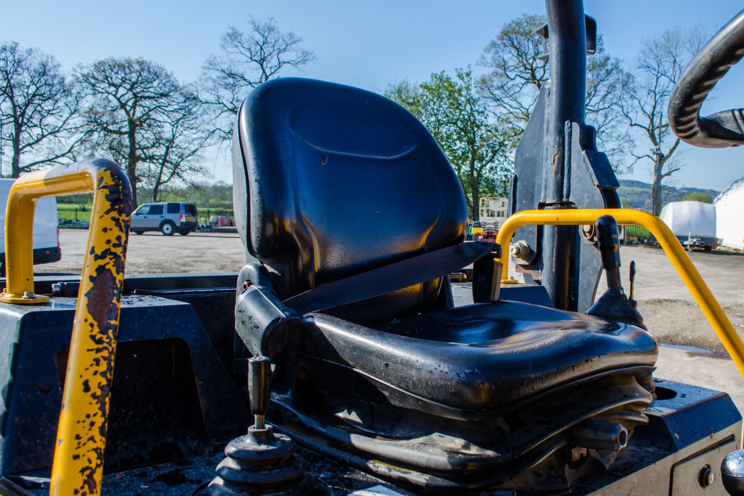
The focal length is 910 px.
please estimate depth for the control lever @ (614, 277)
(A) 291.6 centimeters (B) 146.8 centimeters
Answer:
B
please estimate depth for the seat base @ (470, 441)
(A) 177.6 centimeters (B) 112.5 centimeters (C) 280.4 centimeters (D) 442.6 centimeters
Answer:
B
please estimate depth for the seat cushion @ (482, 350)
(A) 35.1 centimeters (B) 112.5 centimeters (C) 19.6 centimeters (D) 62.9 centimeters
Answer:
B
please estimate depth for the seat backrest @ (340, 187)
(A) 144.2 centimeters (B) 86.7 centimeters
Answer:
A
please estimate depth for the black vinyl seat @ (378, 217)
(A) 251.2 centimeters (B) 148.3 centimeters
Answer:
B
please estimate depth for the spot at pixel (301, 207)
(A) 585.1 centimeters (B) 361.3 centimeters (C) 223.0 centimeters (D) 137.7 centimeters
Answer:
D
